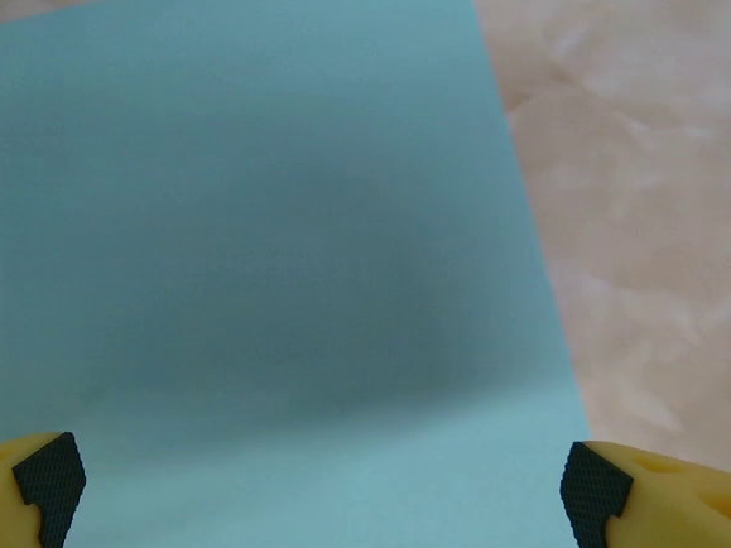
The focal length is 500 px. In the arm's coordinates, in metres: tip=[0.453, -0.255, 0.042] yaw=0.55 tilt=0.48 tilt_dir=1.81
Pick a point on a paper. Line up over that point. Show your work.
Paper: at (232, 251)
Going straight down, the gripper lands at: (306, 427)
Offset right in the image ≈ -0.018 m
Offset up in the image ≈ 0.042 m
Image right, in the arm's axes = (cos(yaw), sin(yaw)) = (cos(0.55), sin(0.55)) = (0.853, 0.523)
Image up, in the arm's axes = (-sin(yaw), cos(yaw)) = (-0.523, 0.853)
Move = offset right × image right + offset up × image up = -0.018 × (0.853, 0.523) + 0.042 × (-0.523, 0.853) = (-0.037, 0.026) m
Goal = tip + move = (0.453, -0.255) + (-0.037, 0.026) = (0.416, -0.229) m
Distance to move = √((-0.037)² + 0.026²) = 0.045 m
Lined up already (within 0.02 m)? 0.045 ≥ 0.02, so no
